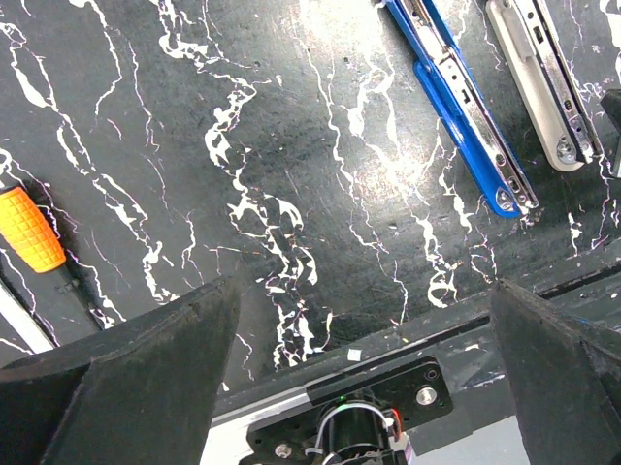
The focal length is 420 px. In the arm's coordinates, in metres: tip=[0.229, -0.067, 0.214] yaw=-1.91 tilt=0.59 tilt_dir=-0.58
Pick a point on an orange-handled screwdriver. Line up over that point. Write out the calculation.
Orange-handled screwdriver: at (24, 228)
Where the gripper would land: (327, 184)
Error right in the image ≈ -0.215 m
Error up in the image ≈ -0.023 m
Image right, in the arm's axes = (cos(yaw), sin(yaw)) = (cos(-1.91), sin(-1.91)) = (-0.333, -0.943)
Image up, in the arm's axes = (-sin(yaw), cos(yaw)) = (0.943, -0.333)
Move = error right × image right + error up × image up = -0.215 × (-0.333, -0.943) + (-0.023) × (0.943, -0.333) = (0.050, 0.210) m
Goal = tip + move = (0.229, -0.067) + (0.050, 0.210) = (0.279, 0.143) m
Length of the move = √(0.050² + 0.210²) = 0.216 m
Lined up before the move (within 0.02 m)? 0.216 ≥ 0.02, so no
